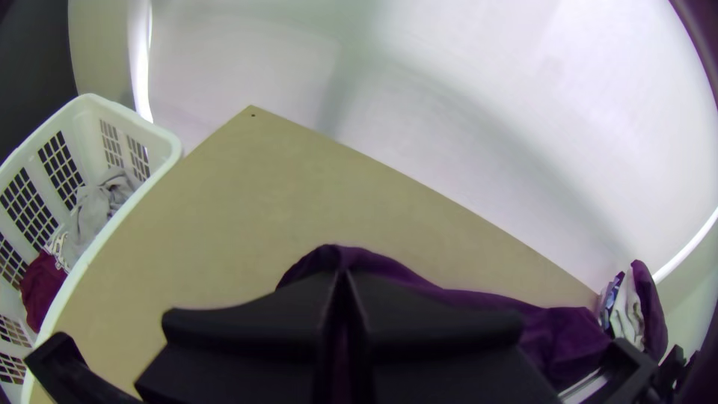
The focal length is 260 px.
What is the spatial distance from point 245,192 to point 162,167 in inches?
5.11

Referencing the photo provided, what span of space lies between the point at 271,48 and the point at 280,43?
0.021 m

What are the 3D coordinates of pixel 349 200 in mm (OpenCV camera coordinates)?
(11, -8, 338)

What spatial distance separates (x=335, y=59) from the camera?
1.288ft

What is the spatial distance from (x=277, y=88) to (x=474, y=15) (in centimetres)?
38.1

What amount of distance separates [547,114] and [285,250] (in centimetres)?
47.8

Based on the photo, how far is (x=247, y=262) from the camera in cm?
24.5

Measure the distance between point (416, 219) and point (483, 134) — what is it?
0.717ft

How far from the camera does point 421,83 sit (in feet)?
1.260

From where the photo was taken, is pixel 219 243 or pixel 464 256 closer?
pixel 219 243

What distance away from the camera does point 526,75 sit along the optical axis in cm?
30.1

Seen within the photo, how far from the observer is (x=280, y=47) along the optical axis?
394 mm

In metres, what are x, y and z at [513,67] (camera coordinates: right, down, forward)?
(0.279, -0.225, 0.303)

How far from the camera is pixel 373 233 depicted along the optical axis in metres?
0.317

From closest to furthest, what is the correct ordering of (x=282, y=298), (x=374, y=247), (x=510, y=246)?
(x=282, y=298), (x=374, y=247), (x=510, y=246)

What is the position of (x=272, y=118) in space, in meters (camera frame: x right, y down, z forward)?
(-0.113, -0.145, 0.398)

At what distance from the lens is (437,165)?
1.578 ft

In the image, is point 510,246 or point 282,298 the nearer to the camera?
point 282,298

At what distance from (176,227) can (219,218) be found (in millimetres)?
51

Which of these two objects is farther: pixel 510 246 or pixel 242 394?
pixel 510 246

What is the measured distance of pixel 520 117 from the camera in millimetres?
355

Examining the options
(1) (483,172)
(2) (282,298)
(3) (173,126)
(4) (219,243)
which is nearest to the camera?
(2) (282,298)

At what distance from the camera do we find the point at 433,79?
37.2 centimetres
